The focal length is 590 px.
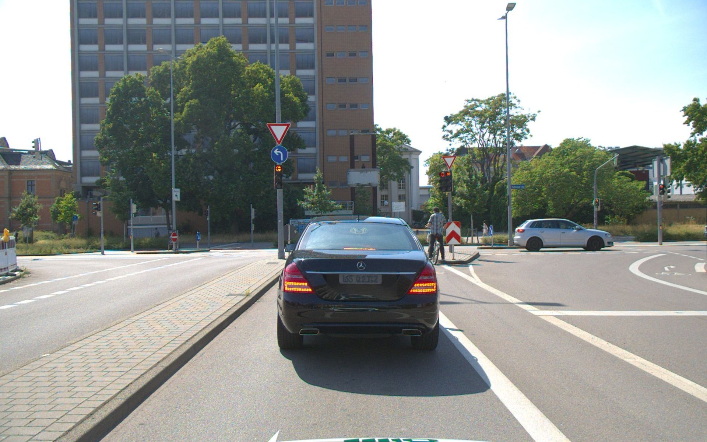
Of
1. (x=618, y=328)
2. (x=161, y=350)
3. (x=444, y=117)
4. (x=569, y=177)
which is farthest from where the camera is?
(x=444, y=117)

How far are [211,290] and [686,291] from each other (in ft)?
32.3

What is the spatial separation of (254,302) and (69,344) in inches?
143

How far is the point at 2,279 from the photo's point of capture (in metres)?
16.6

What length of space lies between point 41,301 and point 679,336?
11.3 metres

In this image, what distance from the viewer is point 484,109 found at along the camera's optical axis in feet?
254

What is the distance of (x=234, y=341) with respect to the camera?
23.8 ft

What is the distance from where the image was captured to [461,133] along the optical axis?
79810 mm

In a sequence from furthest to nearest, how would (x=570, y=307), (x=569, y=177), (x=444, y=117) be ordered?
(x=444, y=117)
(x=569, y=177)
(x=570, y=307)

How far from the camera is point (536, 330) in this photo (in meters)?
8.24

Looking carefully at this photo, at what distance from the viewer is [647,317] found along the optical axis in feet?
30.6

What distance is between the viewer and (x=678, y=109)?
5549 centimetres

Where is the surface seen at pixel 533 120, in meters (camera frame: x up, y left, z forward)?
(12.18, -23.13, 78.89)

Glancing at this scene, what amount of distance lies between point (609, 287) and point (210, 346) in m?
9.92

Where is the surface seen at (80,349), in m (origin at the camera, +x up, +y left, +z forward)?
(-1.33, 2.95, 6.30)

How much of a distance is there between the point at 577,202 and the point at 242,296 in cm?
4681

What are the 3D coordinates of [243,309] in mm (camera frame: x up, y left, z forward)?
(-1417, 1852, 9538)

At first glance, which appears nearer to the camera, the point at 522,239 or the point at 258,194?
the point at 522,239

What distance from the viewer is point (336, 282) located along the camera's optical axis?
599cm

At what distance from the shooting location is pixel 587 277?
51.2 feet

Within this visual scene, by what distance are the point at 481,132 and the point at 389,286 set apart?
74814mm

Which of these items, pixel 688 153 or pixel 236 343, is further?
pixel 688 153

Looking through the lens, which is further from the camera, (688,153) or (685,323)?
(688,153)
